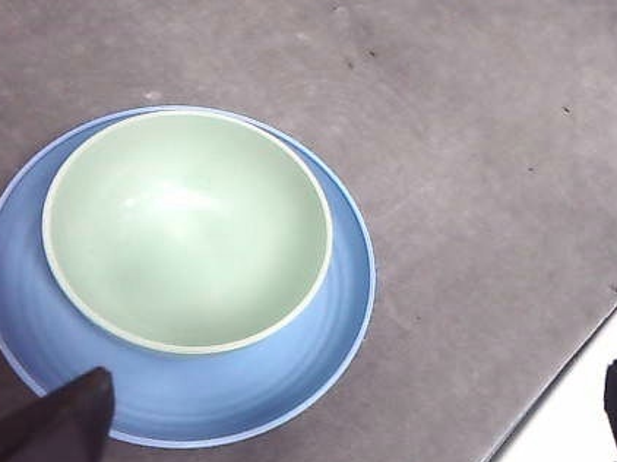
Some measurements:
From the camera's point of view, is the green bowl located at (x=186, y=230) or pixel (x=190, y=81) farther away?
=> That would be pixel (x=190, y=81).
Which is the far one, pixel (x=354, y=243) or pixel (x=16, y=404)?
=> Farther: pixel (x=354, y=243)
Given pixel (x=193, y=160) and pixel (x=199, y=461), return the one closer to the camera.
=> It looks like pixel (x=199, y=461) is nearer.
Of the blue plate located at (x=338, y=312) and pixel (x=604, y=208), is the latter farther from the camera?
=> yes
